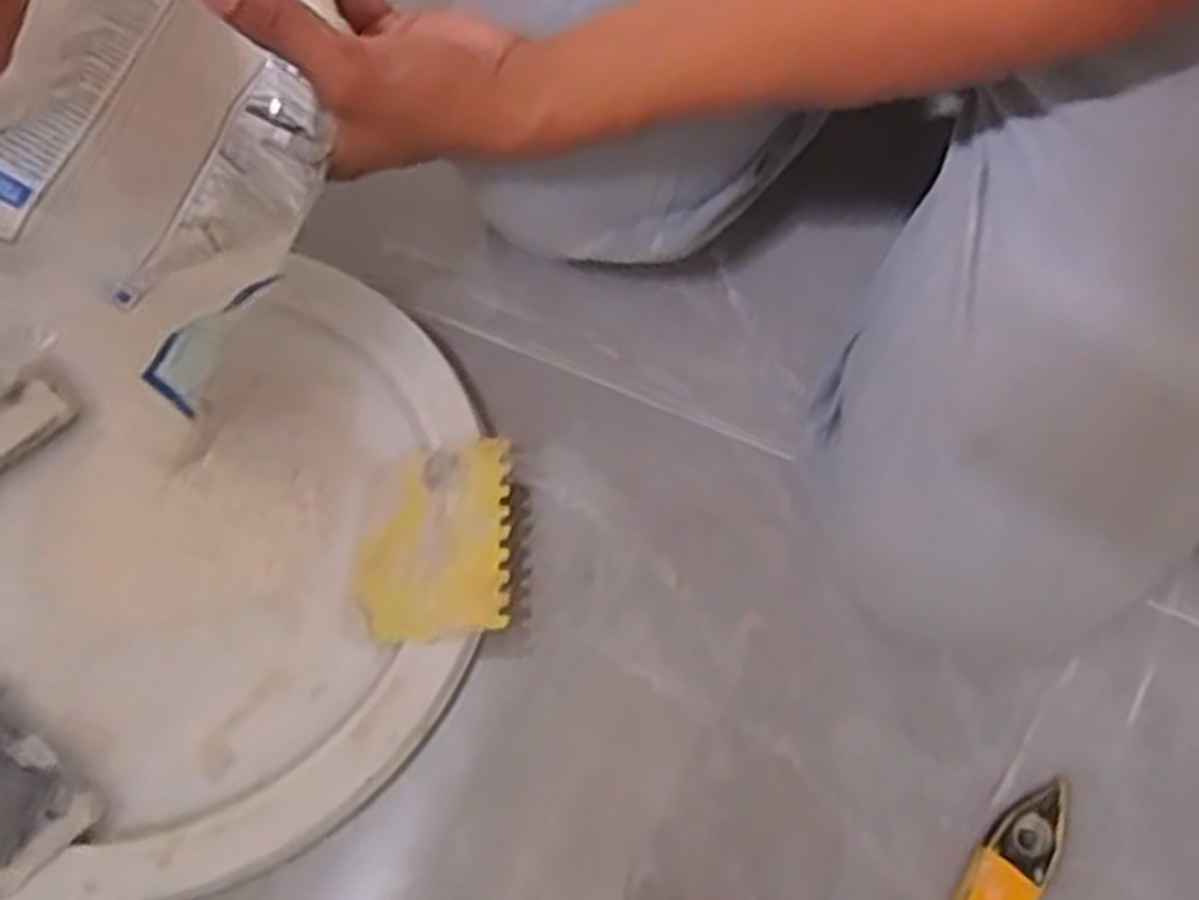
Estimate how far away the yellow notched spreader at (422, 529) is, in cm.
50.7
